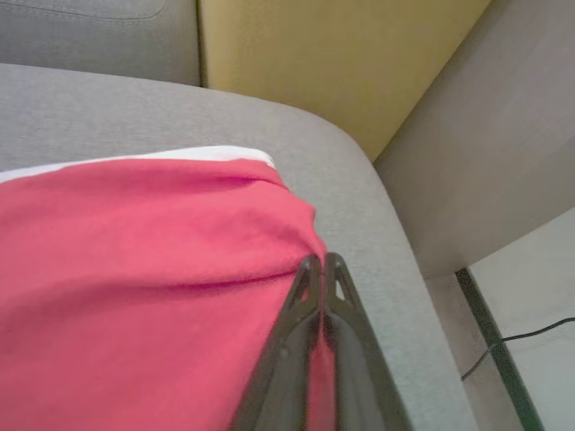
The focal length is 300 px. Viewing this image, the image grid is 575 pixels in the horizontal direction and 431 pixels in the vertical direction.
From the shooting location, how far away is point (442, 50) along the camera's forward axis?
0.369m

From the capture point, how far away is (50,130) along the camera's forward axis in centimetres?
20.7

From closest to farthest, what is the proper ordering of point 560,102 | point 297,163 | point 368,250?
point 368,250, point 297,163, point 560,102

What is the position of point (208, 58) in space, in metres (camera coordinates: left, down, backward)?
(0.108, -0.216, -0.434)

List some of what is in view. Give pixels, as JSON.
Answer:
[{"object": "folded red garment", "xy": [114, 269]}]

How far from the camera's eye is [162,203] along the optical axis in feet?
0.522

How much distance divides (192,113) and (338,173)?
13.3 centimetres

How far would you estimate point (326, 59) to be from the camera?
0.353 m

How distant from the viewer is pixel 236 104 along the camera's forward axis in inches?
11.35

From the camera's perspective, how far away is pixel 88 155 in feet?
0.659

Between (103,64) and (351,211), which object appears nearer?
(351,211)

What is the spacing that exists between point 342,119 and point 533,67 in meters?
0.238

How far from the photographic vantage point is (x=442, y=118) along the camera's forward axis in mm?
453

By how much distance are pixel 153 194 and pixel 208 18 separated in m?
0.360

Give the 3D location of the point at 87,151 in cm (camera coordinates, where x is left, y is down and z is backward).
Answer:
(12.7, -4.0, -20.2)

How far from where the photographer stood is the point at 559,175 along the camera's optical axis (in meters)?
0.337

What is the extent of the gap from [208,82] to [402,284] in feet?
1.281

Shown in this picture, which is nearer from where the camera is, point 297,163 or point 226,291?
point 226,291
